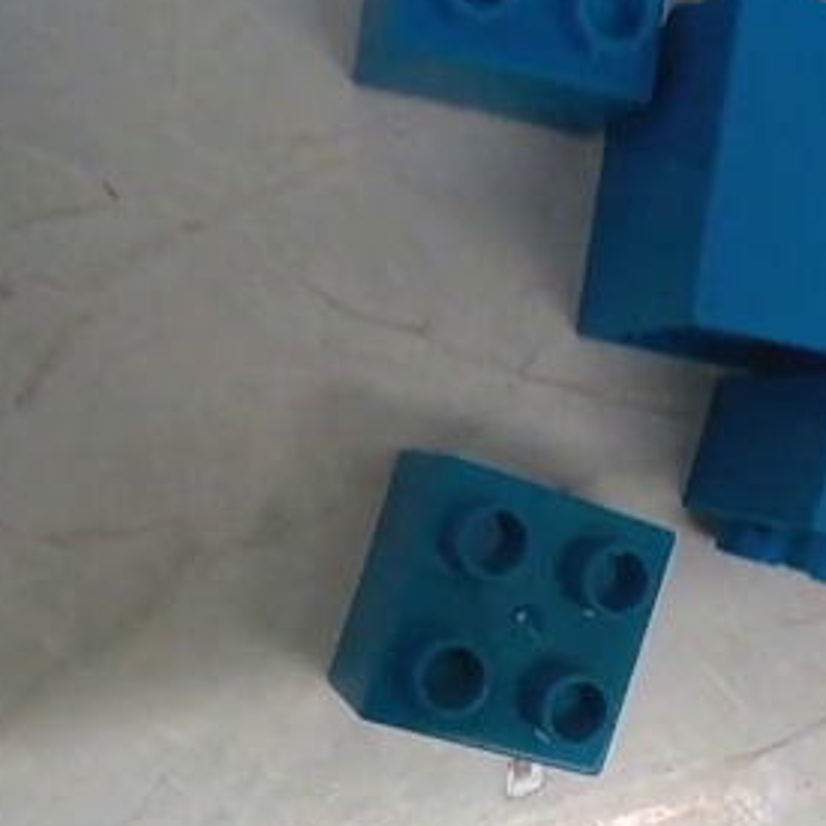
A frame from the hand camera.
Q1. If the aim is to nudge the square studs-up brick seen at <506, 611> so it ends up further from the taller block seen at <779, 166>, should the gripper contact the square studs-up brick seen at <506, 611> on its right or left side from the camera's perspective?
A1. Right.

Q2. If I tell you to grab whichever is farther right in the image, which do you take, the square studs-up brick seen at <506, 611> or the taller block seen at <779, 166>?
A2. The taller block.

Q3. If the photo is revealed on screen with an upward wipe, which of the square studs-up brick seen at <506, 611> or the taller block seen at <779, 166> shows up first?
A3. The square studs-up brick.

